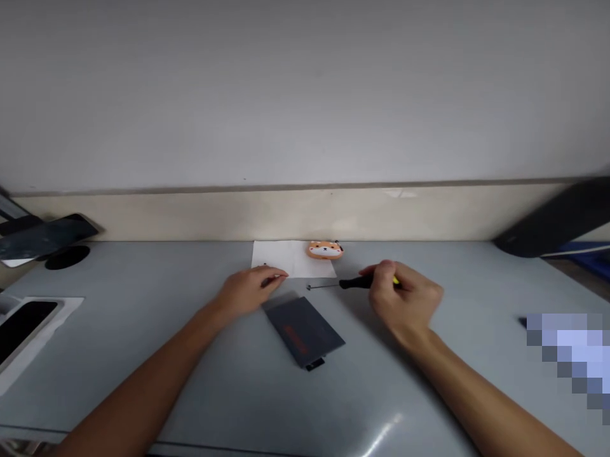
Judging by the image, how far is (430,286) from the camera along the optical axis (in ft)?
0.922

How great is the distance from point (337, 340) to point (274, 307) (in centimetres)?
10.4

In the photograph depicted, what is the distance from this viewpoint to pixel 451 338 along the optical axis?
0.496 m

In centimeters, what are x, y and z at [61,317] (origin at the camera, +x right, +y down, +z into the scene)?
(-42.5, 21.1, 26.2)

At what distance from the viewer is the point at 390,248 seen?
50.1 centimetres

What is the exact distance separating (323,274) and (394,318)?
0.503 ft

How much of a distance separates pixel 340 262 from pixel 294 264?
3.78 inches

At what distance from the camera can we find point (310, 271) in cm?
41.2

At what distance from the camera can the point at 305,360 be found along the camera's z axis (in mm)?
278

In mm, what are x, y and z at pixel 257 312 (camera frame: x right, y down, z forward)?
(-81, 185, 328)

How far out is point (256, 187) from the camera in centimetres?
36.3

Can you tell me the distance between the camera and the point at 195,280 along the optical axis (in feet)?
1.218

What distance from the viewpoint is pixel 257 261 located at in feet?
1.374

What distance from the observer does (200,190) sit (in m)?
0.349

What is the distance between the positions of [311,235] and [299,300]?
183 mm

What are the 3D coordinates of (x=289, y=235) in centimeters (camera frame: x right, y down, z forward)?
(-3.9, 2.0, 45.1)
